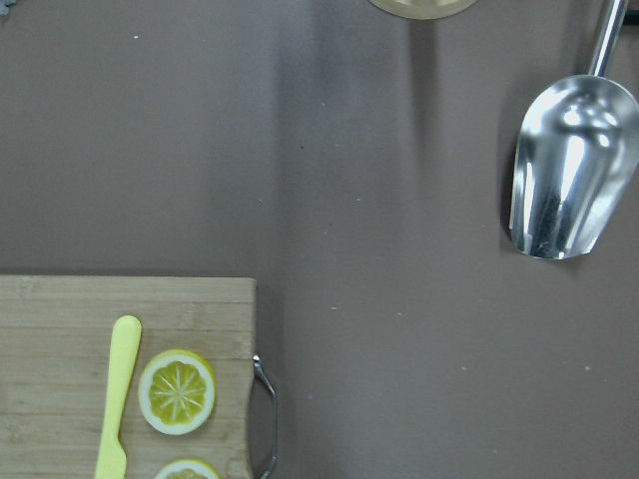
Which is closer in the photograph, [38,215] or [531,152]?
[531,152]

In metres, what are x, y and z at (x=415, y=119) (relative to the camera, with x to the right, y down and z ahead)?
(0.085, -0.106, 0.412)

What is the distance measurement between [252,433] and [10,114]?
0.354 m

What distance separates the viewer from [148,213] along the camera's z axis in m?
0.403

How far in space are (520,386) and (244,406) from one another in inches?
8.92

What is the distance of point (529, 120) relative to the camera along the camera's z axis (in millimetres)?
377

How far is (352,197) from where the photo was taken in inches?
15.89

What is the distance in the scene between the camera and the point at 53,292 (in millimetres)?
378

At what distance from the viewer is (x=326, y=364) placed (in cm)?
38.6

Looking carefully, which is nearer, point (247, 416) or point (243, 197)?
point (247, 416)

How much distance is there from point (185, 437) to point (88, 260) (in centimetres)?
17.0

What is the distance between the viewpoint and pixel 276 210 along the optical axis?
403mm

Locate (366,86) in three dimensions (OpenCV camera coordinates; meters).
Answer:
(0.042, -0.137, 0.416)

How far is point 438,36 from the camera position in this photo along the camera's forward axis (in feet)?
1.381

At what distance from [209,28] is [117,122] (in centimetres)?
12.0

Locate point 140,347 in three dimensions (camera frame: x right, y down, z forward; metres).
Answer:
(-0.145, 0.088, 0.370)

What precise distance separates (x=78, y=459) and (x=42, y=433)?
0.036 metres

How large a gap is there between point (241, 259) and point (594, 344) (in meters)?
0.306

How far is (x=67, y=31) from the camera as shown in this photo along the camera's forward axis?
42.5 centimetres

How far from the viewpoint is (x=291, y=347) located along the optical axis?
0.387 m

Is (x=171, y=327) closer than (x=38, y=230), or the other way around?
(x=171, y=327)
